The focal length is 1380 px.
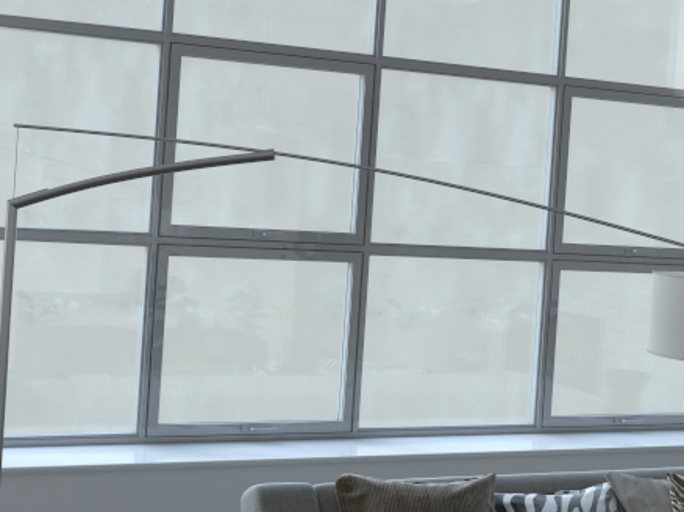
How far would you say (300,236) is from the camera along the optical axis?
5559 millimetres

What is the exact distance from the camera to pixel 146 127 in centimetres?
2012

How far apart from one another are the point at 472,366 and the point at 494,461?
61.8 feet

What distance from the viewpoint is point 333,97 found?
2296cm

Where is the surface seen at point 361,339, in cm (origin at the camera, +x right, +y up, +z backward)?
(8, -34, -572)

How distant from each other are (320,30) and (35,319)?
763 cm

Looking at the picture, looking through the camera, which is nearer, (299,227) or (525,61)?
(299,227)

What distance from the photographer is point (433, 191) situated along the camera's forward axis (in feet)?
77.3

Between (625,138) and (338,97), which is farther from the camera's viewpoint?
(625,138)

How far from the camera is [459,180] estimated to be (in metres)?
24.2

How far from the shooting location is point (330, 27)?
2290 centimetres

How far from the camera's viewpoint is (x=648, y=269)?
20.8 ft

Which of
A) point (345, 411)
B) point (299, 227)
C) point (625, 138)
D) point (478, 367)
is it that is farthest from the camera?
point (625, 138)

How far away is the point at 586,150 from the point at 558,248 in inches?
792

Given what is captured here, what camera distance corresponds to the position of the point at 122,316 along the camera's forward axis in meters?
20.1

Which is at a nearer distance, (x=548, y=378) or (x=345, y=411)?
(x=345, y=411)

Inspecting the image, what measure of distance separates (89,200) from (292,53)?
14446 millimetres

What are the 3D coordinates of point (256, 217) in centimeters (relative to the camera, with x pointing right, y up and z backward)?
(-133, 60, -2173)

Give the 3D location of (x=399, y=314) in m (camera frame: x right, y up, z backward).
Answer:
(0.92, -0.94, -22.31)

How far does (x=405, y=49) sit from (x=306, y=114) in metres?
2.10

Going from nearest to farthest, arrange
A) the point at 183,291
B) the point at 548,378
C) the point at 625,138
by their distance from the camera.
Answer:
1. the point at 548,378
2. the point at 183,291
3. the point at 625,138

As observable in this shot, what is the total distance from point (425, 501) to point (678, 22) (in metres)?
24.2

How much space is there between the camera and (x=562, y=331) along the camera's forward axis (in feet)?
84.2
